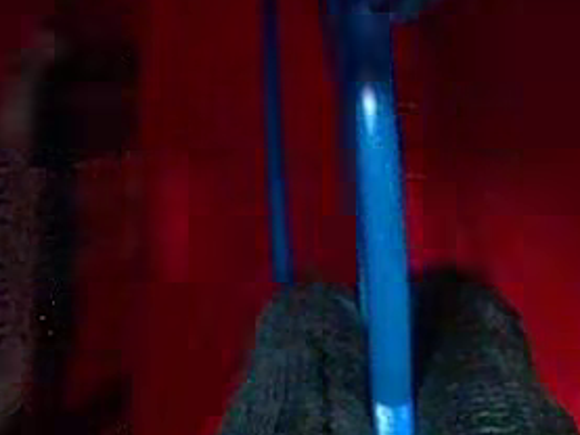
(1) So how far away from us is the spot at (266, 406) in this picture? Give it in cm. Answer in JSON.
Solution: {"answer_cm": 7.1}
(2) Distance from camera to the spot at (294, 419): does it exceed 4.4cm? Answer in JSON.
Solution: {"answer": true}
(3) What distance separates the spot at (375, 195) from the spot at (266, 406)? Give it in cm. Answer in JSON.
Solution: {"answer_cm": 2.4}
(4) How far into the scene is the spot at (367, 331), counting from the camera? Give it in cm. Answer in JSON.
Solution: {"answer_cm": 8.0}
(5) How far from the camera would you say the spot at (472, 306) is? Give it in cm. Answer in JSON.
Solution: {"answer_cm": 8.3}
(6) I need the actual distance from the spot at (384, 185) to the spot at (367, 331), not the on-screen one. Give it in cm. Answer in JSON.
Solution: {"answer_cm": 1.4}
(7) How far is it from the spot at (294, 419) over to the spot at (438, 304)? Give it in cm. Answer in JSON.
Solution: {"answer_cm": 2.4}
